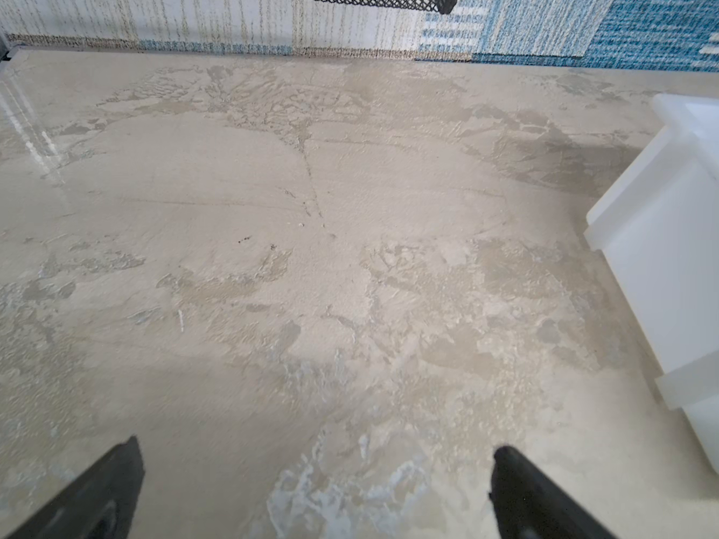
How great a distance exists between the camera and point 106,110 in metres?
0.259

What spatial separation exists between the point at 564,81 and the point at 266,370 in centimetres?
39.1

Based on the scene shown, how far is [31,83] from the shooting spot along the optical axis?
26.4 centimetres

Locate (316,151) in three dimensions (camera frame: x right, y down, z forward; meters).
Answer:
(-0.034, -0.083, 0.267)

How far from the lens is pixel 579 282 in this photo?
233 millimetres

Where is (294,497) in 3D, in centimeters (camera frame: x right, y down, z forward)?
(-2.7, 8.5, 14.5)

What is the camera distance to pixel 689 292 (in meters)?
0.191

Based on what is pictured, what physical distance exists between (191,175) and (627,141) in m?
0.355

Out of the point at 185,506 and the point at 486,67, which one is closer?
the point at 185,506

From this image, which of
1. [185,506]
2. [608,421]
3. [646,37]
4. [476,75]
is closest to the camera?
[185,506]

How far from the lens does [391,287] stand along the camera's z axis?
21.0cm

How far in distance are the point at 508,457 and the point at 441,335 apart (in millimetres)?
106

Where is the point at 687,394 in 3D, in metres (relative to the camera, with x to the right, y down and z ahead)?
(0.145, 0.052, 0.184)

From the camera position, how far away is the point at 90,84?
0.900ft

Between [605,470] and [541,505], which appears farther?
[605,470]

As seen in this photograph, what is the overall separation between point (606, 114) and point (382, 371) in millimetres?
326

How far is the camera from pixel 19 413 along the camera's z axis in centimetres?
14.0

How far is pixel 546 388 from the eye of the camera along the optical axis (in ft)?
0.628

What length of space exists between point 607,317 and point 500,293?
0.059 meters

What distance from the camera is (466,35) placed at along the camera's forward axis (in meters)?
0.402

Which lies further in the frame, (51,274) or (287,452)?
(51,274)

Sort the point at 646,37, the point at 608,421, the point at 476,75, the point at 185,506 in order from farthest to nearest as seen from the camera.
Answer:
the point at 646,37 → the point at 476,75 → the point at 608,421 → the point at 185,506

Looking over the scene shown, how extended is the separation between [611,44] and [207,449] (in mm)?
550
